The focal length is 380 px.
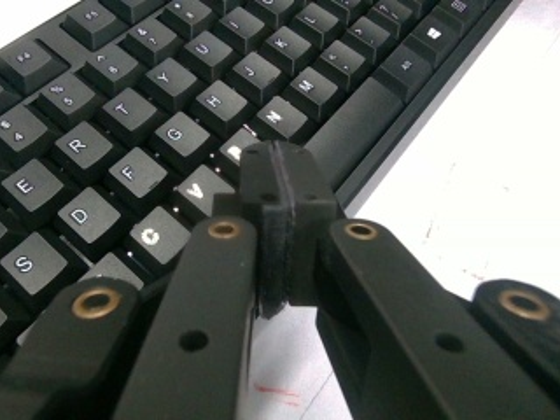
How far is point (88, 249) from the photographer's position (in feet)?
0.328

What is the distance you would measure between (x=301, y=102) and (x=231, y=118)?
27 millimetres

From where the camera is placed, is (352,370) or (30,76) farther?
(30,76)

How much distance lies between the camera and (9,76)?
0.119 meters

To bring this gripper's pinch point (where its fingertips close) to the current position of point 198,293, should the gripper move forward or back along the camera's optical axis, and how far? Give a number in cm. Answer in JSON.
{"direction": "back", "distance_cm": 4.7}

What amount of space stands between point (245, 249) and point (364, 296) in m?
0.023

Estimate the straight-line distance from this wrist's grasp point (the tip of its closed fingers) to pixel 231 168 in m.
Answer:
0.016

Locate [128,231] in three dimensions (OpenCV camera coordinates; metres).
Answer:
(-0.045, 0.006, 0.108)

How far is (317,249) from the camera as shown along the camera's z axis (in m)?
0.085

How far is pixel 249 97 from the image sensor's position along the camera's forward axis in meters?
0.134

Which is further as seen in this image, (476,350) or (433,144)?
(433,144)

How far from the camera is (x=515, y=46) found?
0.636 ft

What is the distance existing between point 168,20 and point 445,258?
0.437 feet

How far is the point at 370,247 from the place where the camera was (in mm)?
74

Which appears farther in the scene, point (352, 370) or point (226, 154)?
point (226, 154)

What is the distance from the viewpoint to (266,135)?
0.127 meters

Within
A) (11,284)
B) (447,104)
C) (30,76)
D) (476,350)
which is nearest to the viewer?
(476,350)

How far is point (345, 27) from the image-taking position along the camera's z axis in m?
0.156

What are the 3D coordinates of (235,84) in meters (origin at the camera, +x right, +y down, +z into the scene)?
(-0.016, -0.044, 0.134)

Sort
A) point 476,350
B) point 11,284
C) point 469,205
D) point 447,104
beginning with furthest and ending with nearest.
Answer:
point 447,104 > point 469,205 > point 11,284 > point 476,350

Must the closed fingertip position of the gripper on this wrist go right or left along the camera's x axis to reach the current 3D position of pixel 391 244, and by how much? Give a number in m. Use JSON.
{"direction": "right", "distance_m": 0.027}

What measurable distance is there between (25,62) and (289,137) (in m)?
0.092

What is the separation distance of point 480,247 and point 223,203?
0.101 m

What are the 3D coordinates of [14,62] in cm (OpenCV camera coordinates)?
(-8.9, -5.0, 11.9)

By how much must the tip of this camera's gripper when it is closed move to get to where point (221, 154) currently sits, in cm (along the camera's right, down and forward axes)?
(-1.3, -1.3, 1.1)

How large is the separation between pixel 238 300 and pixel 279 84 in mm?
98

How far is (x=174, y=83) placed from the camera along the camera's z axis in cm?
12.6
